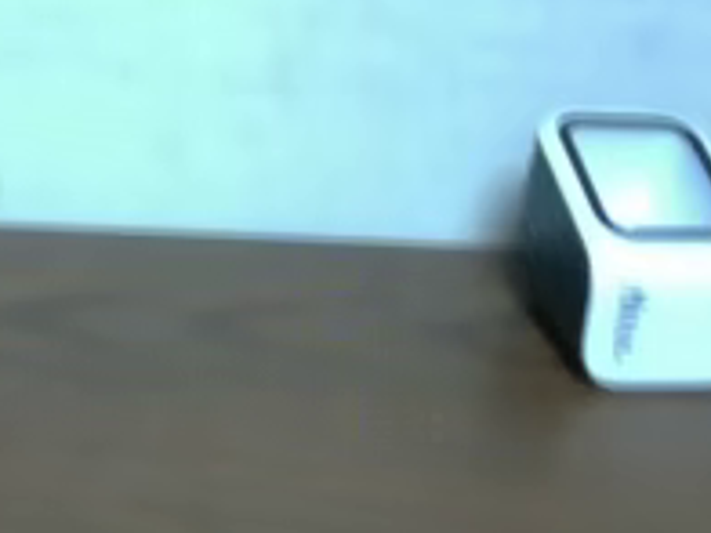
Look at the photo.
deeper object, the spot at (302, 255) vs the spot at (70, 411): The spot at (302, 255).
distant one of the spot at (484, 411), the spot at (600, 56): The spot at (600, 56).
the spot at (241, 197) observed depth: 62.1 cm.
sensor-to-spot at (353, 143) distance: 61.9 cm.
